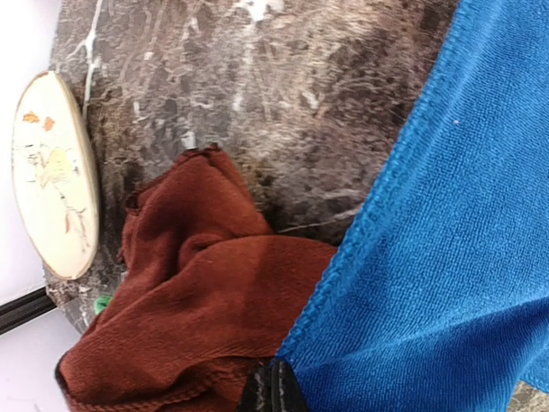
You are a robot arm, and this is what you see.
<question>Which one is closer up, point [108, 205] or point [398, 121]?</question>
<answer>point [398, 121]</answer>
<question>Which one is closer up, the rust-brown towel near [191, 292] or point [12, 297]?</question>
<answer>the rust-brown towel near [191, 292]</answer>
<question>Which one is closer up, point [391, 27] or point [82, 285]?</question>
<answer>point [391, 27]</answer>
